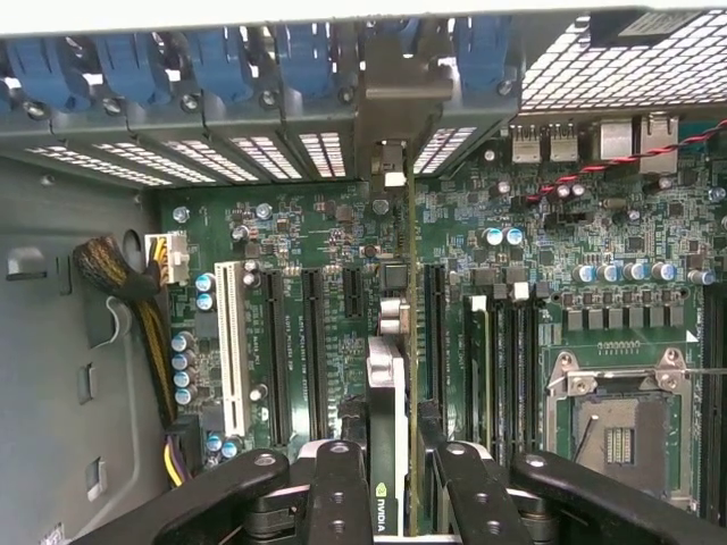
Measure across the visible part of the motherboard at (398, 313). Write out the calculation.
True size ≈ 27.6 cm
Edges: (169, 303), (704, 328)
Apparent size = sqrt((704 - 169)^2 + (328 - 303)^2) = 536 px
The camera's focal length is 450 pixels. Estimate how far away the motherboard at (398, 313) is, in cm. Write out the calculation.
Distance = focal length * true size / apparent size = 450 * 27.6 / 536 = 23.2 cm
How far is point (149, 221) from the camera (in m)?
0.224
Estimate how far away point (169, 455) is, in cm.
20.4
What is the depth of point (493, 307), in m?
0.215
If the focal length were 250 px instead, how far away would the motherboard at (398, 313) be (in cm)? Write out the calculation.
Distance = focal length * true size / apparent size = 250 * 27.6 / 536 = 12.9 cm
